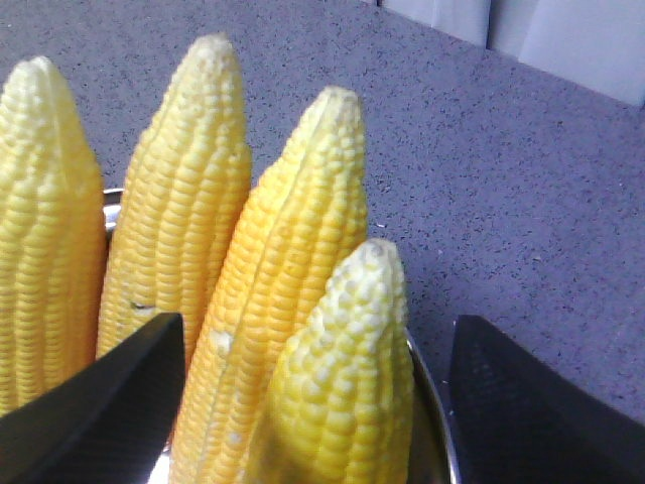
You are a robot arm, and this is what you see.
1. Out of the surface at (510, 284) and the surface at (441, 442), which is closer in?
That's the surface at (441, 442).
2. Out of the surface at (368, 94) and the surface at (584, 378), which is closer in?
That's the surface at (584, 378).
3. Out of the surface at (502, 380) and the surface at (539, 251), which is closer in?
That's the surface at (502, 380).
